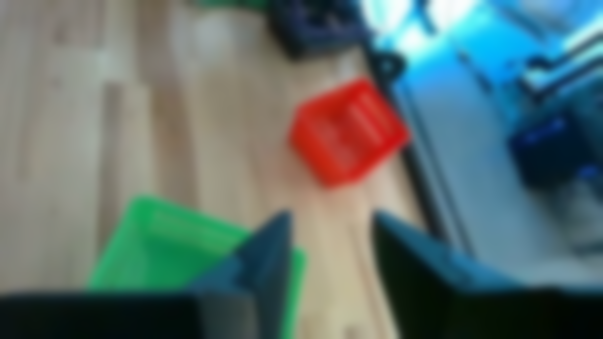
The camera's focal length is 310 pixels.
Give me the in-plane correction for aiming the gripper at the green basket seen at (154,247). left 5.8 inches, down 4.1 inches
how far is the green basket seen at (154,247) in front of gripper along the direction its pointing 5.3 inches
